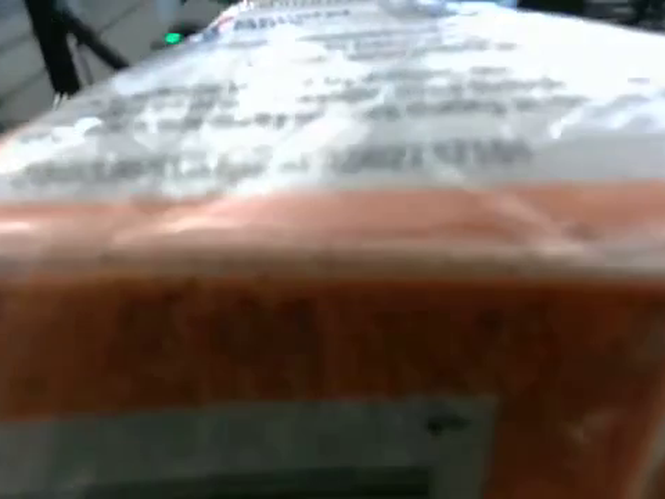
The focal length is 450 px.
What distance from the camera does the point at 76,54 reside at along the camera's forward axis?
2.121 feet

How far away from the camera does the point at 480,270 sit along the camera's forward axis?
0.045 metres

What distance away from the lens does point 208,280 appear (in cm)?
4.4

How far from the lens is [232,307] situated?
0.045 meters

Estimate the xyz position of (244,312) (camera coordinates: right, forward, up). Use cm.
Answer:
(-0.9, 4.5, -0.6)

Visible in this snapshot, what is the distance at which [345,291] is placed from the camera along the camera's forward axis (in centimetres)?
4.5

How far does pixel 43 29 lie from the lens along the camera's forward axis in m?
0.597

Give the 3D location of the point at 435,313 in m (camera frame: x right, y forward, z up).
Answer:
(0.010, 0.046, -0.006)

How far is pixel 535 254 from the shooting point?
0.046m

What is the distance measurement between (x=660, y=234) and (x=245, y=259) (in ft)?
0.135

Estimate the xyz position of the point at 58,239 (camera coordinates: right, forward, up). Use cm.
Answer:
(-2.9, 4.4, 0.1)

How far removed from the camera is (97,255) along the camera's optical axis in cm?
4.4

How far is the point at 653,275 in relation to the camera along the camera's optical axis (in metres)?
0.046
